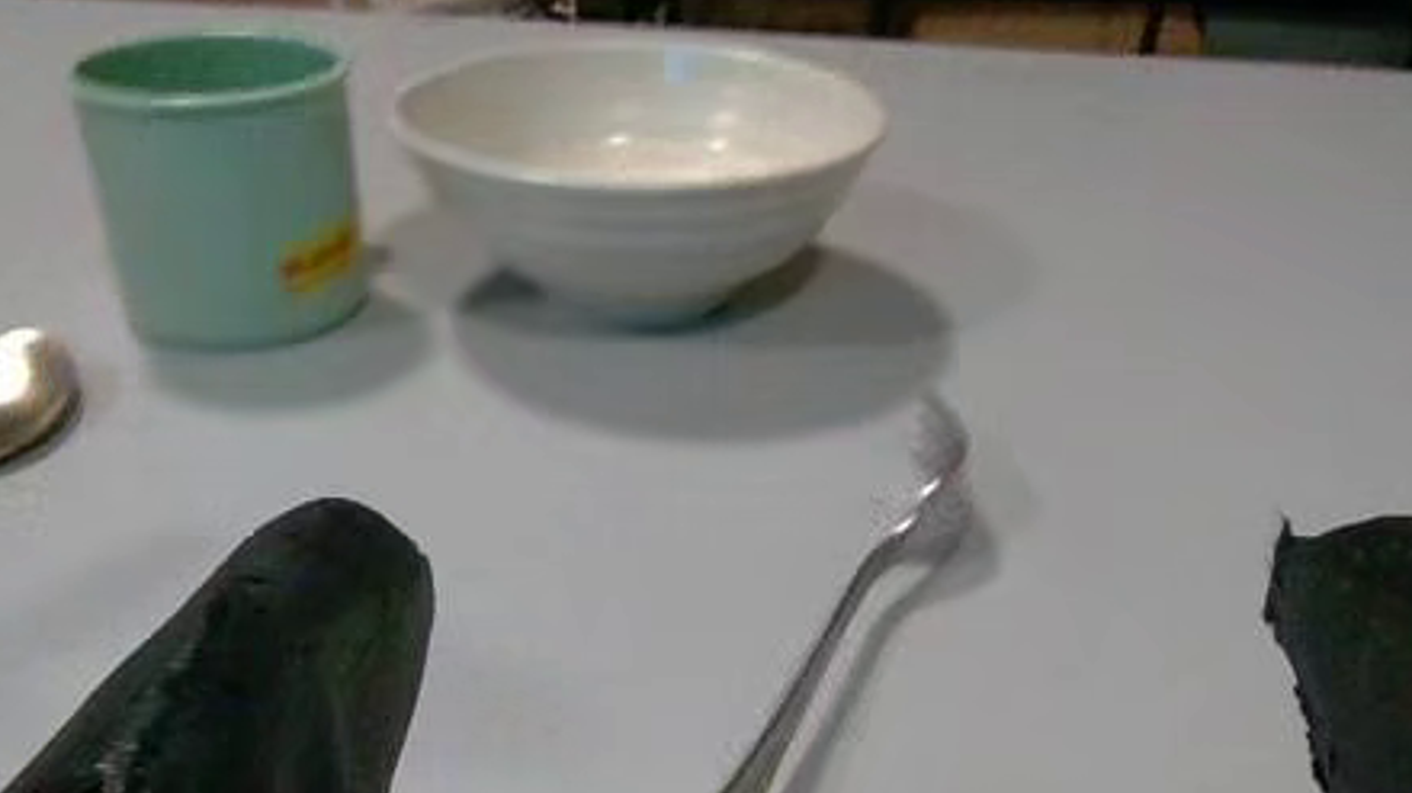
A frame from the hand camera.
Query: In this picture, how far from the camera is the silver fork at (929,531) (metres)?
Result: Roughly 0.319m from the viewpoint.
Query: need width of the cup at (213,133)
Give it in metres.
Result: About 0.069m across.
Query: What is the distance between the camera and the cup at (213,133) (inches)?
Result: About 13.7in.
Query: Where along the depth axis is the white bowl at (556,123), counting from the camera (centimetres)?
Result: That's 46.1cm.
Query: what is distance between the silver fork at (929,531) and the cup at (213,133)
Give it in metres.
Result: About 0.219m apart.
